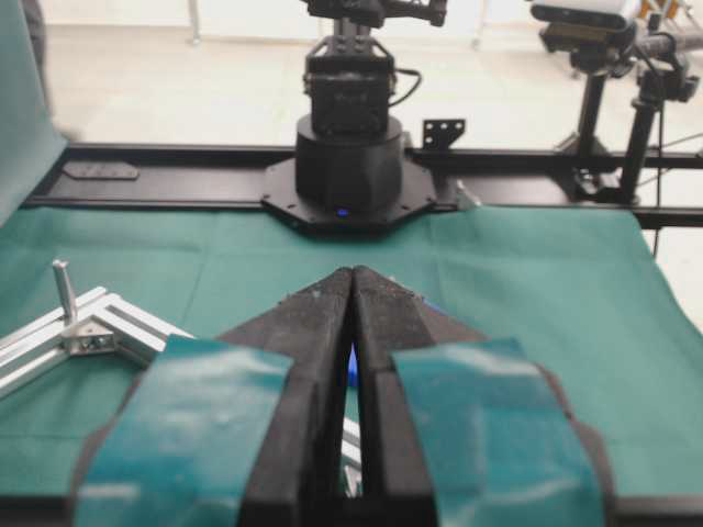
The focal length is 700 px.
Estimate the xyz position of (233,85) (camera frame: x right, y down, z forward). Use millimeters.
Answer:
(-489, -810, 3251)

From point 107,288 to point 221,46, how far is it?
3383 mm

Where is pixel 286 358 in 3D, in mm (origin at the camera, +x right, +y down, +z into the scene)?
(-5, 10, 70)

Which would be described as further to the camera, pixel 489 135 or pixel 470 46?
pixel 470 46

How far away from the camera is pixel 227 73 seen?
3389mm

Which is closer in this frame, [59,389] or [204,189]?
[59,389]

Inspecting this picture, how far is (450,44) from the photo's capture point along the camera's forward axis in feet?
12.68

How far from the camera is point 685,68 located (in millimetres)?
731

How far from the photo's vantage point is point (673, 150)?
879mm

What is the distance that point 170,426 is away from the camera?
5.8 centimetres

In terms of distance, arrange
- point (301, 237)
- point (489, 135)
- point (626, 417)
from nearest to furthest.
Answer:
point (626, 417) < point (301, 237) < point (489, 135)

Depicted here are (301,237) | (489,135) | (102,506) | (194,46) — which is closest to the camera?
(102,506)

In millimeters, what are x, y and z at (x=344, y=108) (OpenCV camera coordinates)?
(6, -147, 679)

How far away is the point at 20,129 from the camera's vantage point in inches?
28.41

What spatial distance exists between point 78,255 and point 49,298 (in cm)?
6.8

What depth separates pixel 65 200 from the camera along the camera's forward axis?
0.73m

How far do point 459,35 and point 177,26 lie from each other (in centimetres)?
157.2

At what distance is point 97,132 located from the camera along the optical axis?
2.73 metres

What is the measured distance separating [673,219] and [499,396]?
2.601 feet

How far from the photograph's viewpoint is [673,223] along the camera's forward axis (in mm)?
770

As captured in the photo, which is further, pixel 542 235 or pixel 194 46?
pixel 194 46

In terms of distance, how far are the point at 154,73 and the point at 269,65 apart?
0.56 meters

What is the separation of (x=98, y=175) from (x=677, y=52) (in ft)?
2.09
